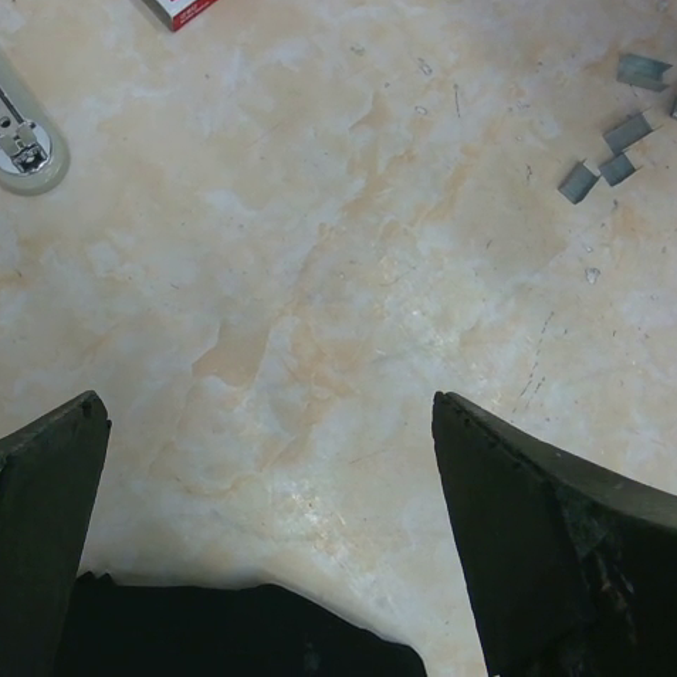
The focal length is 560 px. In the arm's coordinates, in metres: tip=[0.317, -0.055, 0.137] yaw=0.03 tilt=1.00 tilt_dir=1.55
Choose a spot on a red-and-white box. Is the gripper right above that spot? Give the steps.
Red-and-white box: at (176, 16)
Going straight down, the gripper lands at: (256, 409)
Offset right in the image ≈ -0.040 m
Offset up in the image ≈ 0.193 m
Image right, in the arm's axes = (cos(yaw), sin(yaw)) = (cos(0.03), sin(0.03)) = (1.000, 0.030)
Image up, in the arm's axes = (-sin(yaw), cos(yaw)) = (-0.030, 1.000)
Move = offset right × image right + offset up × image up = -0.040 × (1.000, 0.030) + 0.193 × (-0.030, 1.000) = (-0.046, 0.192) m
Goal = tip + move = (0.317, -0.055) + (-0.046, 0.192) = (0.271, 0.137) m
Length of the move = √((-0.046)² + 0.192²) = 0.197 m
Lined up (within 0.02 m)? 0.197 ≥ 0.02, so no
